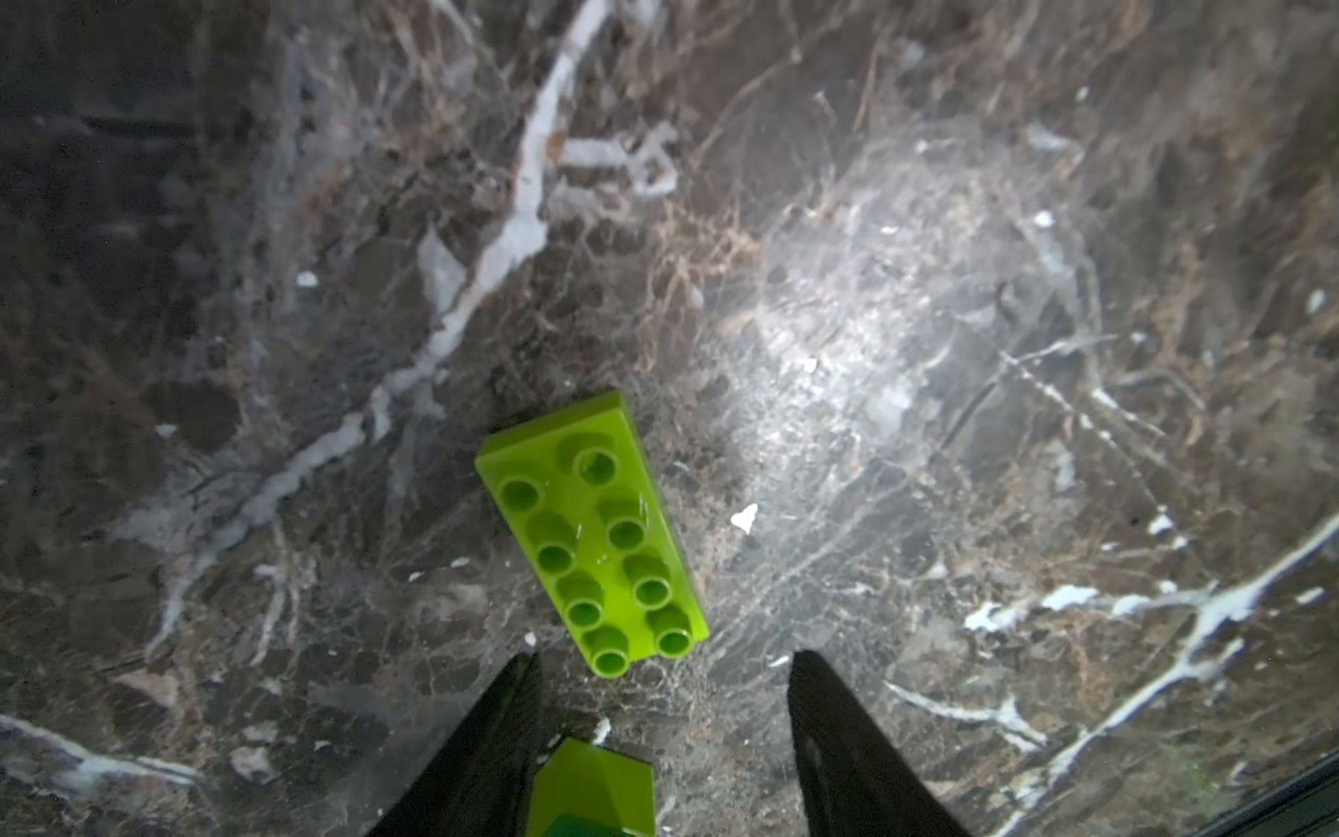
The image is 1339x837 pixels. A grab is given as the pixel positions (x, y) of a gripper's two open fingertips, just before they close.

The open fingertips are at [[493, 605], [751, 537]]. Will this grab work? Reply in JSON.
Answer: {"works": true}

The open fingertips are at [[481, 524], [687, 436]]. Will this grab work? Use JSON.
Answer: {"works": true}

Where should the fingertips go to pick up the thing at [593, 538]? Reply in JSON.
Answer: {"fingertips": [[500, 574], [715, 500]]}

